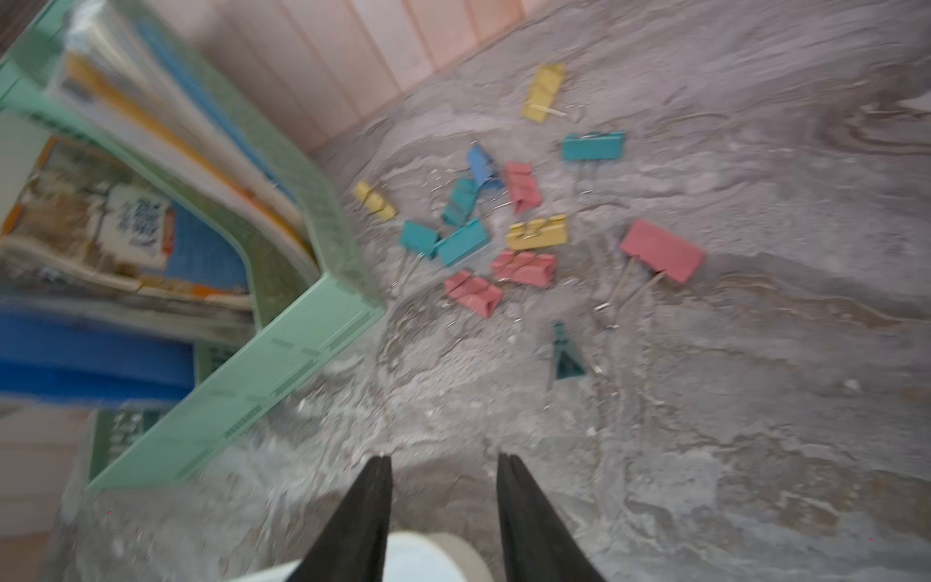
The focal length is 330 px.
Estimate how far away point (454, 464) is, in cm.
26.4
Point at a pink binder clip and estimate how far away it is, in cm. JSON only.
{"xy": [519, 178], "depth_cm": 32.4}
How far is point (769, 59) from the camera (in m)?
0.277
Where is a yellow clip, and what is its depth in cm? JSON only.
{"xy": [538, 233], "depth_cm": 29.3}
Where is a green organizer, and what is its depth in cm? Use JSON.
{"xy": [308, 322], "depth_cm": 30.5}
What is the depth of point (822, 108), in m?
0.246
